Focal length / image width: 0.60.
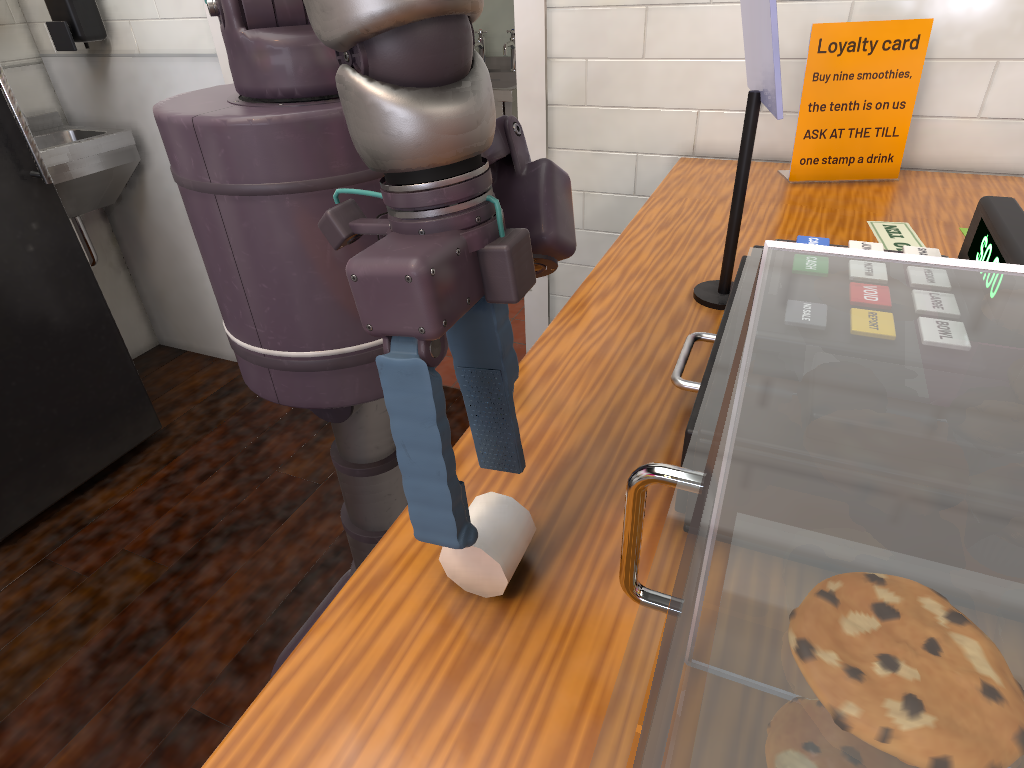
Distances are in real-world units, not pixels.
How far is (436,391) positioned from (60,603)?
5.928 feet

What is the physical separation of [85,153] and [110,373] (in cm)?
71.9

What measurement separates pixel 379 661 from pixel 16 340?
1.826 metres

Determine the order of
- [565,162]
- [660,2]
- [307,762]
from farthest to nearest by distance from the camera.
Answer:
[565,162]
[660,2]
[307,762]

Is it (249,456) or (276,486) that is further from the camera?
(249,456)

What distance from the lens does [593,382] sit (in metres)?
0.694

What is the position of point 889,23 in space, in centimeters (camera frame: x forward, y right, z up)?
(114.4, 69.6, 66.5)

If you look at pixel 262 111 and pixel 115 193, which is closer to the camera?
pixel 262 111

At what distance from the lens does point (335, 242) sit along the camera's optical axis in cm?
41.5

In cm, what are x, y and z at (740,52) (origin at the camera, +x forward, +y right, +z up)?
(132.7, 48.9, 70.9)

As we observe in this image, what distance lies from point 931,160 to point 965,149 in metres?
0.058

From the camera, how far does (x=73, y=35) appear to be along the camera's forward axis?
75.04 inches

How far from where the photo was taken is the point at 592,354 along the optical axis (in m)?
0.744

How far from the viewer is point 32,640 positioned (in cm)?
153.4

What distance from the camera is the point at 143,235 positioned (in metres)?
2.433

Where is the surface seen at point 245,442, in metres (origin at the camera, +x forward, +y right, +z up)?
(2.161, -0.929, -0.204)

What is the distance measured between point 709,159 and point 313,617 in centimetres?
137.5

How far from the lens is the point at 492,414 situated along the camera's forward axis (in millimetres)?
437

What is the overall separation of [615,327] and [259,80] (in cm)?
48.2

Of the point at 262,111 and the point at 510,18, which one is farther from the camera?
the point at 510,18

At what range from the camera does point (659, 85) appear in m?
1.423

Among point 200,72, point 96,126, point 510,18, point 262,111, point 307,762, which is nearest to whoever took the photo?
point 307,762

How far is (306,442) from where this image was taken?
2.147m
